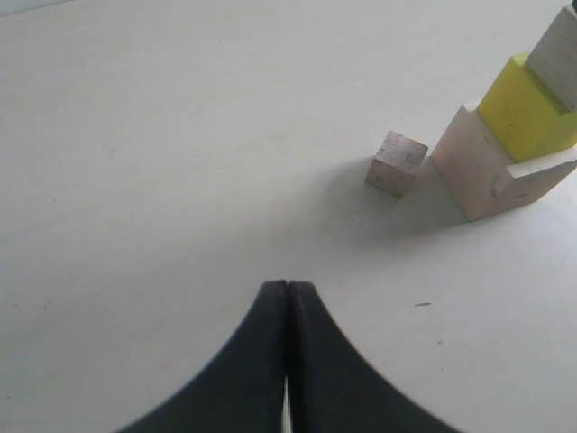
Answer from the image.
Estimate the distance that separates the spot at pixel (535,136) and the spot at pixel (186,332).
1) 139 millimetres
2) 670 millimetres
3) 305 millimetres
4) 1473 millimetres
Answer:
3
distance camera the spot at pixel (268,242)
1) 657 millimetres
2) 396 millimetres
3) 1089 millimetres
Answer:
2
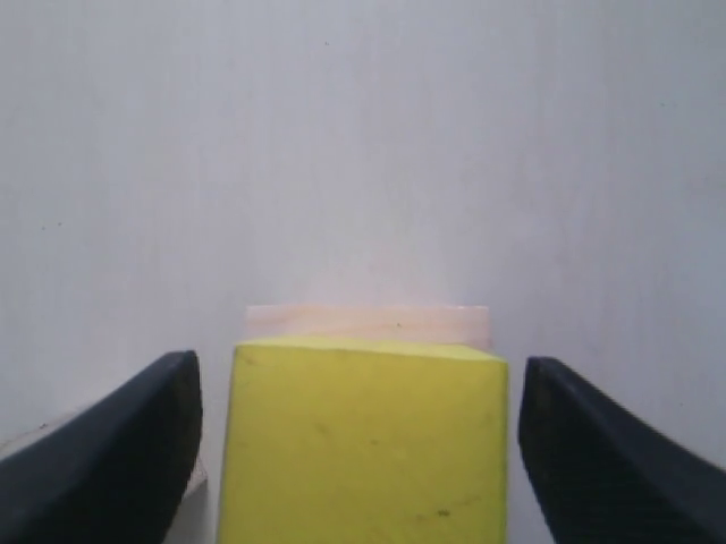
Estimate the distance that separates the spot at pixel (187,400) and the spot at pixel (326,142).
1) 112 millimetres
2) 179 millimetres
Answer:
2
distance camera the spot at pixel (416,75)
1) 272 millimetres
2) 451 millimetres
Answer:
1
